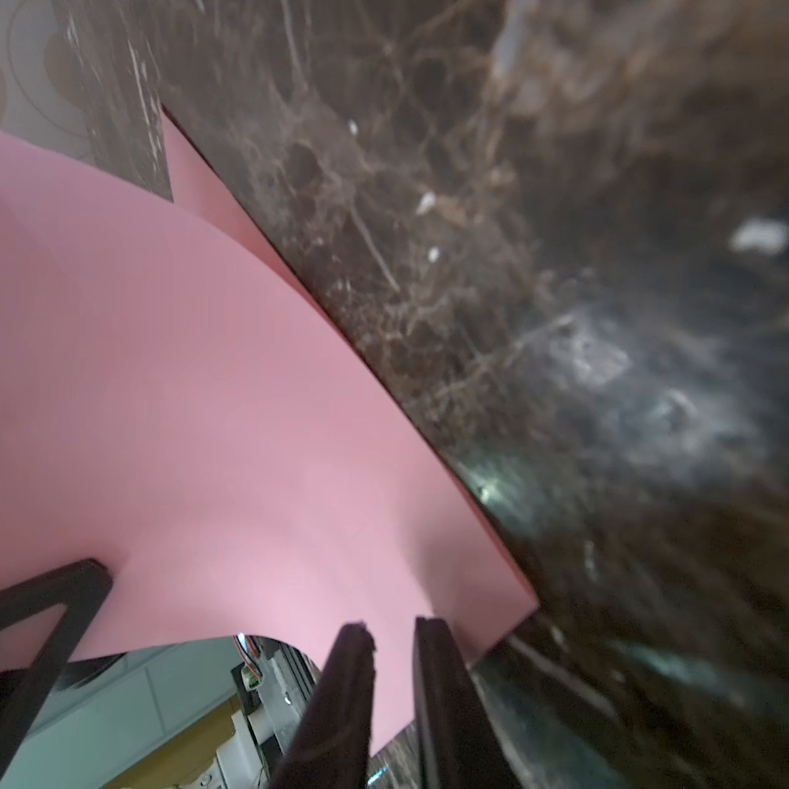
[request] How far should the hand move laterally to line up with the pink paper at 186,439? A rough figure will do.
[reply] left 67 mm
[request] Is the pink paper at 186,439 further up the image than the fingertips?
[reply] yes
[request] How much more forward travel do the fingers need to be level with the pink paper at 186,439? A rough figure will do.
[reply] roughly 59 mm
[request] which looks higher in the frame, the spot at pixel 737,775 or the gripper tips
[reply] the gripper tips
